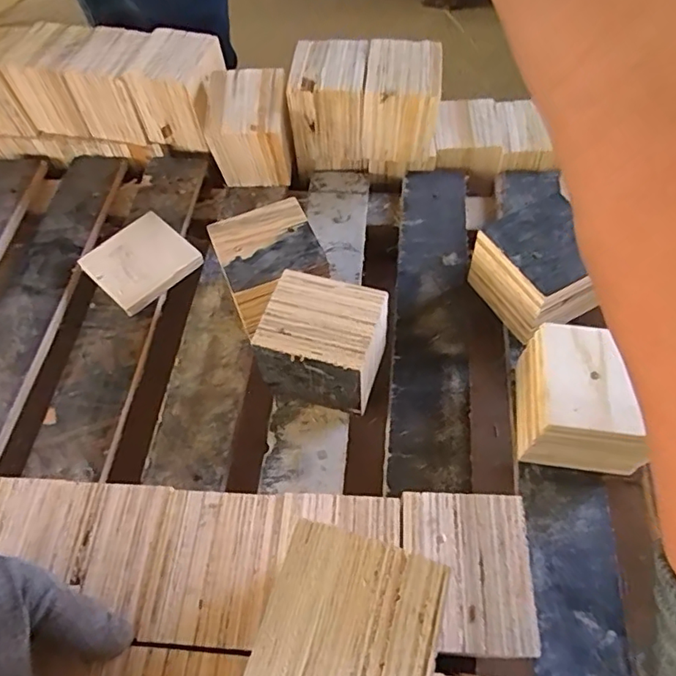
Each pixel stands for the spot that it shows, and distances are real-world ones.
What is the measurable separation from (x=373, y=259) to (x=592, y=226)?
1.356 feet

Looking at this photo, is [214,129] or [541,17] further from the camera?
[214,129]

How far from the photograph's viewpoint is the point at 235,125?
555mm

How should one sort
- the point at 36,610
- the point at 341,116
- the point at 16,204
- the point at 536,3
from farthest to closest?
the point at 16,204, the point at 341,116, the point at 36,610, the point at 536,3

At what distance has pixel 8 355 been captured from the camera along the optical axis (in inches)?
21.01

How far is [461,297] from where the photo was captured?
548 mm

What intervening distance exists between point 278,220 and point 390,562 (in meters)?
0.341

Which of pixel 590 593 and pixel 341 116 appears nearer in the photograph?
pixel 590 593

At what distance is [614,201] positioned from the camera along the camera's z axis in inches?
7.22

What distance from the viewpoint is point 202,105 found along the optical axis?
617 millimetres

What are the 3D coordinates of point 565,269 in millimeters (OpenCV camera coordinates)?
(192, -58, 463)

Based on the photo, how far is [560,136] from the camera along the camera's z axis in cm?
19.5

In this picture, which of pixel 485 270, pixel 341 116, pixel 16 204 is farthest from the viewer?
pixel 16 204

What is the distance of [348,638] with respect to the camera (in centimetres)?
23.6

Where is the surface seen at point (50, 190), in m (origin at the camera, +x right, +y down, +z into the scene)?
(-0.362, -0.185, 0.675)

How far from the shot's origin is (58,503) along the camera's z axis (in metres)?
0.368

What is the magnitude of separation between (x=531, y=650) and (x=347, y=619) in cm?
13.6

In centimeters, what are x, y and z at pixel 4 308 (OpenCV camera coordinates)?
(-34.9, -3.1, 56.2)

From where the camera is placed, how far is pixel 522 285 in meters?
0.470

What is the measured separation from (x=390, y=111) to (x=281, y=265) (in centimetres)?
21.3

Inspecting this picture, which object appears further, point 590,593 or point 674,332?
point 590,593

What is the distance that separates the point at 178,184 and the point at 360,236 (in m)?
0.234

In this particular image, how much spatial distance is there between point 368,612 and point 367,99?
477 millimetres
